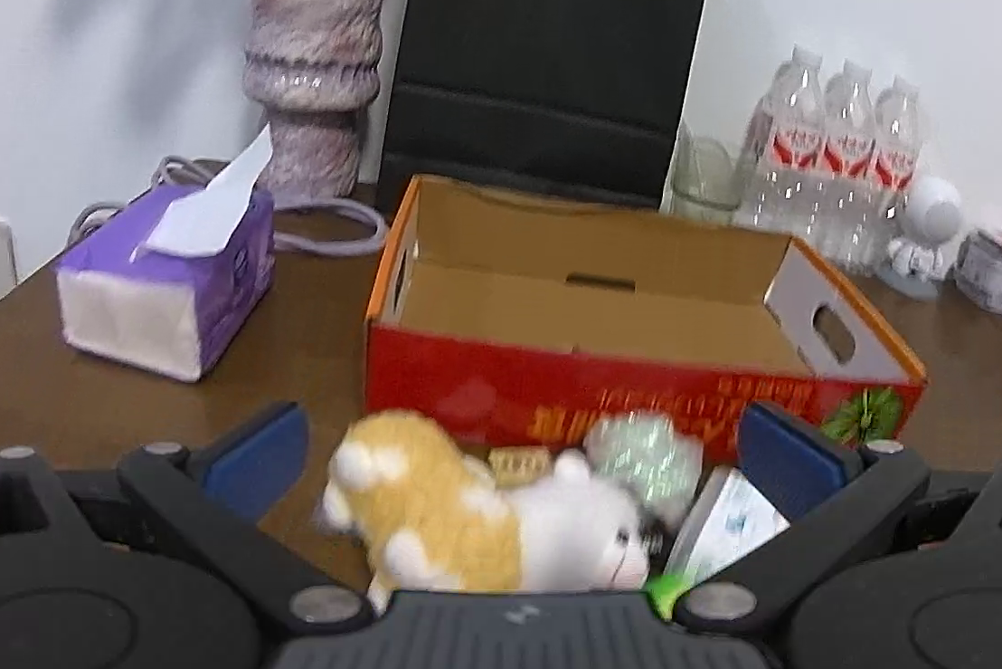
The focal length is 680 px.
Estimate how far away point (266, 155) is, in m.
0.400
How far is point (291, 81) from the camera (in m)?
0.555
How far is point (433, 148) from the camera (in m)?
0.587
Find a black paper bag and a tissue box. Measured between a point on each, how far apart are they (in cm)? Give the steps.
Black paper bag: at (548, 40), depth ≈ 55.8 cm
Tissue box: at (136, 305), depth ≈ 32.7 cm
Difference in the image plane ≈ 31.2 cm
Depth difference = 55.8 − 32.7 = 23.1 cm
Distance = √(difference in the image plane² + depth difference²) = √(31.2² + 23.1²) = 38.8 cm
